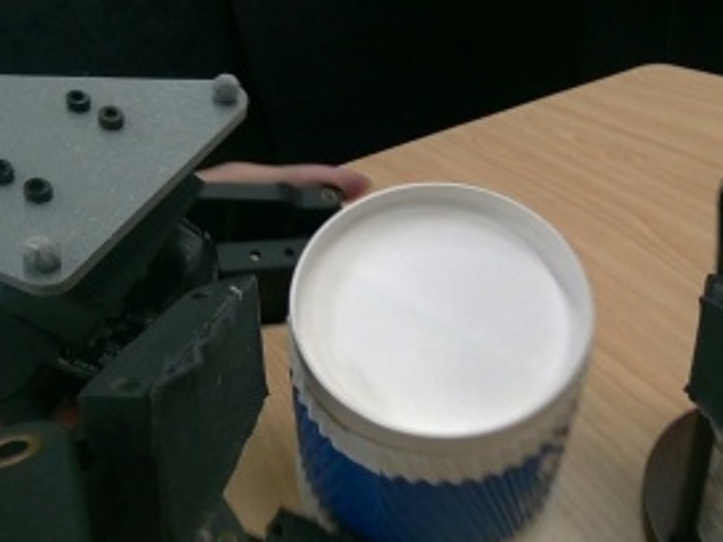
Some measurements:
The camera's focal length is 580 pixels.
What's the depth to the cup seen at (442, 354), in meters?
Around 0.137 m.
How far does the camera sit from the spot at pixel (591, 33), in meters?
I'd estimate 1.376 m.
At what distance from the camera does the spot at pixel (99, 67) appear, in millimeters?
Around 1048 mm.
